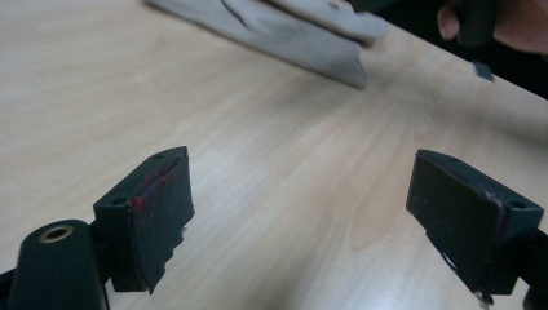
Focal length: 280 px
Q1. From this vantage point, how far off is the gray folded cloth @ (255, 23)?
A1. 12.0 inches.

